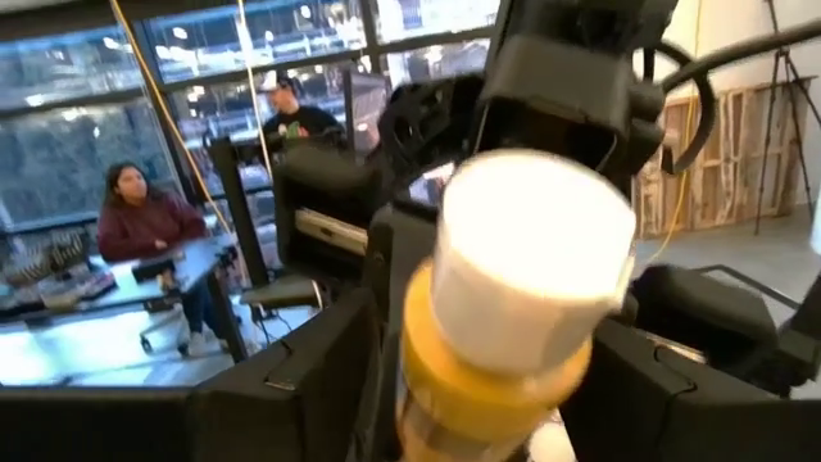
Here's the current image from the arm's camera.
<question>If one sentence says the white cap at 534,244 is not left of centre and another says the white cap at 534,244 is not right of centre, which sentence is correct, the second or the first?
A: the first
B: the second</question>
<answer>A</answer>
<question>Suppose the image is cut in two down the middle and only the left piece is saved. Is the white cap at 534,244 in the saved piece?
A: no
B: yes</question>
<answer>A</answer>
